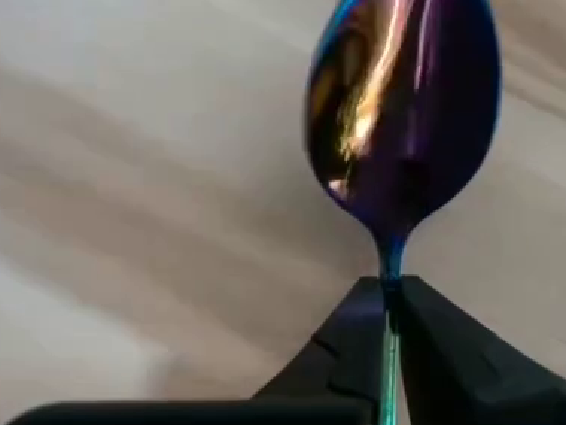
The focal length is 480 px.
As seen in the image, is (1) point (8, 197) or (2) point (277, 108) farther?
(1) point (8, 197)

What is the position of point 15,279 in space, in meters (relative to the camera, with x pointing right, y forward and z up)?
(-0.075, 0.147, -0.019)

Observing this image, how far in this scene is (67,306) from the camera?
145 mm

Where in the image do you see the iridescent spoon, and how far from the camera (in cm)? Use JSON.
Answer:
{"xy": [405, 88], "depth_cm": 9.0}

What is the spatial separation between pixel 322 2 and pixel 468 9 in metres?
0.032

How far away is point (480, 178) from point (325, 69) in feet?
0.141

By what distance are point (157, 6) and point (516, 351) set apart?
103mm

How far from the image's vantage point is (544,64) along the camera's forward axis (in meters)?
0.096

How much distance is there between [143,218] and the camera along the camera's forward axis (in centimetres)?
13.1

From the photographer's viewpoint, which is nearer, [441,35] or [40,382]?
[441,35]

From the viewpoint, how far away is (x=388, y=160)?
0.093m

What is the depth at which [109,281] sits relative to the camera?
139mm

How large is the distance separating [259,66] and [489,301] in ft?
0.255

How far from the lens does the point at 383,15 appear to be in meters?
0.089

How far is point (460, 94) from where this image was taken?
9.1cm

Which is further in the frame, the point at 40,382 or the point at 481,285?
the point at 40,382

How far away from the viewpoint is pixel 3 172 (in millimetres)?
138

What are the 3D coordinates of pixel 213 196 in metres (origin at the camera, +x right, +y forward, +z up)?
(-0.017, 0.124, 0.004)
